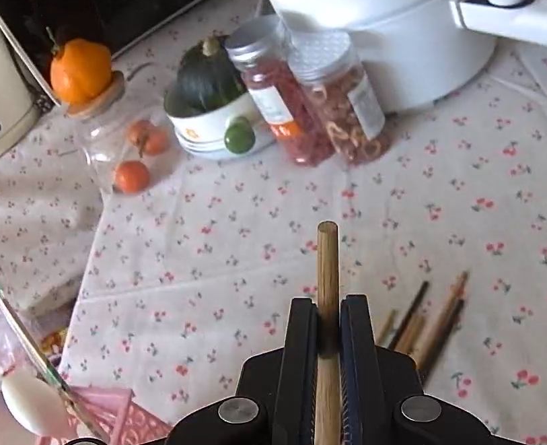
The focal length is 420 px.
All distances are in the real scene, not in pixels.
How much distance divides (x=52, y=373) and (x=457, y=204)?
1.113 ft

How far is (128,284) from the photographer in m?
0.516

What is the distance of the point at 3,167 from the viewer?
71.2 cm

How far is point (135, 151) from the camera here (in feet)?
2.123

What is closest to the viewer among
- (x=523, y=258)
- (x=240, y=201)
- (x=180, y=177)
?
(x=523, y=258)

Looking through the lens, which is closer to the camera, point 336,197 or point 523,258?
point 523,258

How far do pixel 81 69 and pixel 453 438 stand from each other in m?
0.563

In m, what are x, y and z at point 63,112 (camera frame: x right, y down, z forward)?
(-0.333, -0.165, 0.719)

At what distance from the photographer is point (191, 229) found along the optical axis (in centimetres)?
52.9

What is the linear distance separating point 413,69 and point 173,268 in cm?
30.9

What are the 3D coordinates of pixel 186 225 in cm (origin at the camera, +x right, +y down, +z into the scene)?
(-9.5, 0.4, 53.8)

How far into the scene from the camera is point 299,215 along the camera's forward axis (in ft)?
1.554

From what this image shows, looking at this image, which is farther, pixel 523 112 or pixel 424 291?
pixel 523 112

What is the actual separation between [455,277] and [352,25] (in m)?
0.236

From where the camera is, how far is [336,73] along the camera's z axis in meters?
0.406

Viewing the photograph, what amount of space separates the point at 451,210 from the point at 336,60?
159 millimetres

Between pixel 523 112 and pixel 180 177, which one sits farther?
pixel 180 177

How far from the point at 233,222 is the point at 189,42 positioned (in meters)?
0.362

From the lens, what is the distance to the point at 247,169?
0.554 meters

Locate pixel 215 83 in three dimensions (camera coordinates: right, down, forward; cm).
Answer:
(-6.6, -15.2, 53.5)

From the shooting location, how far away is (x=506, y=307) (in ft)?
1.044

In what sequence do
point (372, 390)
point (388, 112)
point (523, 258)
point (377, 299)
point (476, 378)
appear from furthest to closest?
point (388, 112) > point (377, 299) > point (523, 258) > point (476, 378) > point (372, 390)

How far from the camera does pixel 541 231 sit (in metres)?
0.340
